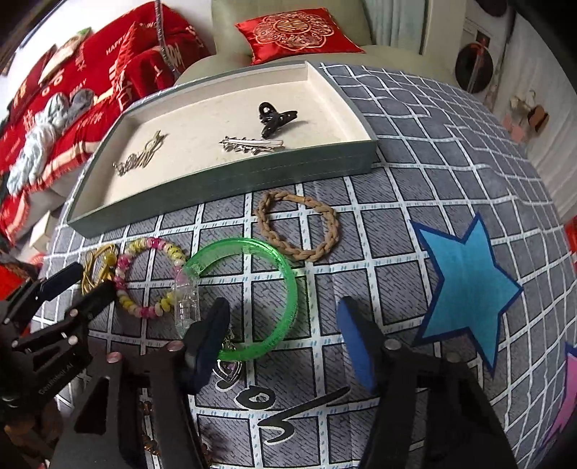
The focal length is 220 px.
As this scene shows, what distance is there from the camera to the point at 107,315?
132 millimetres

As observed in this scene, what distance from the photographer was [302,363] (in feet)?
0.37

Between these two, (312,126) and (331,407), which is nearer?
(331,407)

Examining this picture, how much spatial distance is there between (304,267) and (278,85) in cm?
26.2

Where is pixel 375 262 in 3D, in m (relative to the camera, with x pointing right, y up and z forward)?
(0.059, -0.010, 0.133)

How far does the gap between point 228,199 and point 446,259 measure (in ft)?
0.56

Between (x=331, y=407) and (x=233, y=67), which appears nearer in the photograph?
(x=331, y=407)

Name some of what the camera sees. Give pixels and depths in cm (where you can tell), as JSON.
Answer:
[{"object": "small heart pendant", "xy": [230, 371], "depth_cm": 11.2}, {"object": "silver clip", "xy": [252, 144], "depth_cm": 17.9}, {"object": "tray", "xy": [215, 188], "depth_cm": 15.4}, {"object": "braided tan band", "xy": [299, 227]}, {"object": "blue star", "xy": [465, 292], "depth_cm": 11.5}]

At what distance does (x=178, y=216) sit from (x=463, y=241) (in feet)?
0.75

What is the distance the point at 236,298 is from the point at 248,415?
0.241 feet

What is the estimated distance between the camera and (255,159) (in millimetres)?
136

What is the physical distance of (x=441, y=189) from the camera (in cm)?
15.4

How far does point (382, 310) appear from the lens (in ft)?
0.39

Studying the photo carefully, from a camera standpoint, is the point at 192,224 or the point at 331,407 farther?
the point at 192,224

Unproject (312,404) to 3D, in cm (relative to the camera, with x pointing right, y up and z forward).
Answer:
(1.6, -8.8, 10.0)

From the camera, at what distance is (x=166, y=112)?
0.834 feet

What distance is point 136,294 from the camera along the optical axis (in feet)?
0.45

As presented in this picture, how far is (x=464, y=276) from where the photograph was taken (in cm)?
12.0
